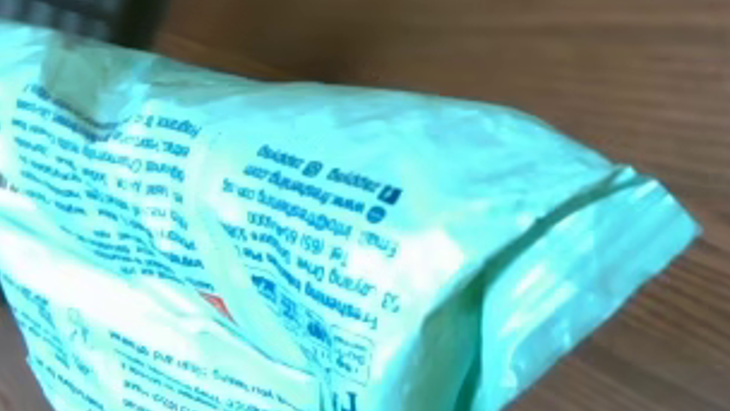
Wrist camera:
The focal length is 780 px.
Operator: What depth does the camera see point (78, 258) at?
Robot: about 0.112 meters
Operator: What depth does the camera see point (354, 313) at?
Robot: about 0.073 meters
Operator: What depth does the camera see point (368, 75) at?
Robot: about 0.455 meters
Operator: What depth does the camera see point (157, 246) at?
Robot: about 0.097 meters
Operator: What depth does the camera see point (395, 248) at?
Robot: about 0.072 meters
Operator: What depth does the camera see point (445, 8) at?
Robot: about 0.423 meters
